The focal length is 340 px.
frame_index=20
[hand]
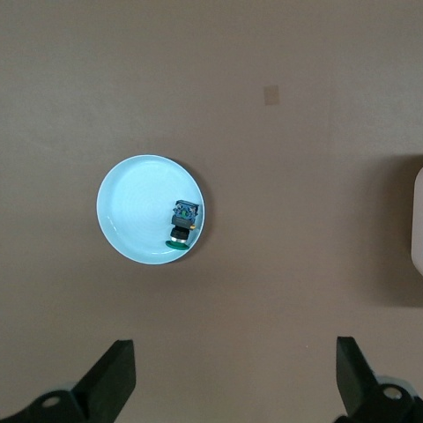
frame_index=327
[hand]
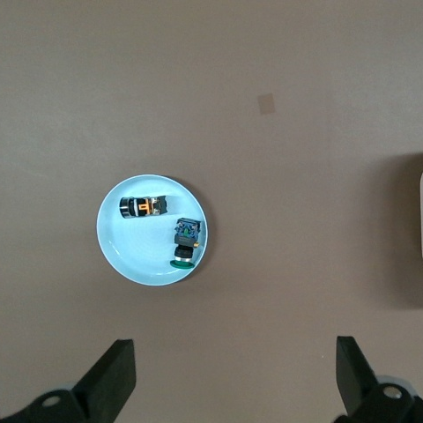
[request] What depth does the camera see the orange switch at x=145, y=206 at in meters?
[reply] The camera depth at the orange switch at x=145, y=206 is 0.533 m.
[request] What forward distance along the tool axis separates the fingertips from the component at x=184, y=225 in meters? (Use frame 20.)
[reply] Counting only the direction the gripper points, the component at x=184, y=225 is ahead of the jaw tips by 0.392 m.
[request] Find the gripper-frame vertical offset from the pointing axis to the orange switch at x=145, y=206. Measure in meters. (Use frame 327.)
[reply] From the hand camera's perspective, the orange switch at x=145, y=206 is offset from the gripper centerline by 0.045 m up.
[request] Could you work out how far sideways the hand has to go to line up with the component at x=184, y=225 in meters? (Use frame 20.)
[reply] Lining my fingers up with the component at x=184, y=225 takes a sideways move of 0.113 m left.
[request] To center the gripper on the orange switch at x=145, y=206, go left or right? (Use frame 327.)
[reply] The orange switch at x=145, y=206 is positioned to the gripper's left.
